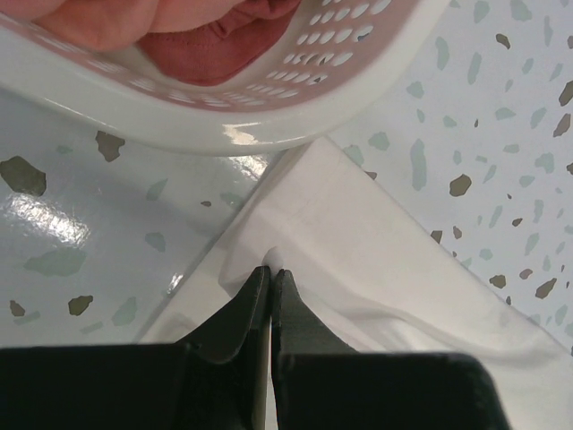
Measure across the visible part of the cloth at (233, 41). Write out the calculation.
Real span ~ 6.4 cm
Edges: (158, 68), (289, 22)
Span in pixels = sqrt((289 - 158)**2 + (68 - 22)**2) = 139 px
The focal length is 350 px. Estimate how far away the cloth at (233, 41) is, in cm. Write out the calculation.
Distance = focal length * real span / span in pixels = 350 * 6.4 / 139 = 16.1 cm
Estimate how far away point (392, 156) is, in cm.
21.3
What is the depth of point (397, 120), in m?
0.21
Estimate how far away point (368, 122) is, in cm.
20.2
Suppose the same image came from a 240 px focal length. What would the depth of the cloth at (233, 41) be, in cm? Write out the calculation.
Distance = focal length * real span / span in pixels = 240 * 6.4 / 139 = 11.1 cm
